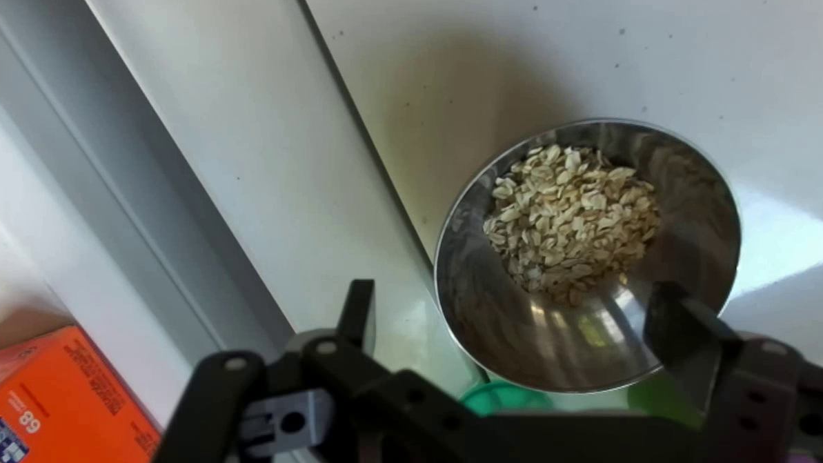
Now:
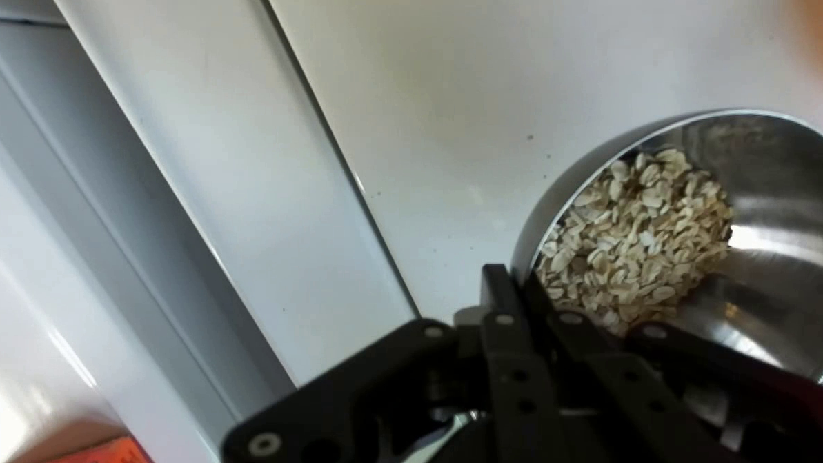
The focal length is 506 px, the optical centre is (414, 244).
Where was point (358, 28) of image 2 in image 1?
out of view
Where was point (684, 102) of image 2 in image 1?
out of view
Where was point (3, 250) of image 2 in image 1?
out of view
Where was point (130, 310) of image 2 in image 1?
[69, 182]
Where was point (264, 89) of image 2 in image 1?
out of view
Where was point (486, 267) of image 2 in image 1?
moved
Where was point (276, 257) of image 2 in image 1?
[227, 114]
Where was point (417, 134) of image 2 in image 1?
out of view
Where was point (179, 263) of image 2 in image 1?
[130, 142]
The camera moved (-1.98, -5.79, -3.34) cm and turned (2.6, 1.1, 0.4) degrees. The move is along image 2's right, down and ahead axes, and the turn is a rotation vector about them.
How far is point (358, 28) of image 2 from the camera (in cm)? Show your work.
Same point in image 1: out of view, so can't triangulate
Estimated depth ≈ 24.0 cm
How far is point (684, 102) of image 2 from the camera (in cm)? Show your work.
Same point in image 1: out of view, so can't triangulate
Estimated depth ≈ 25.5 cm
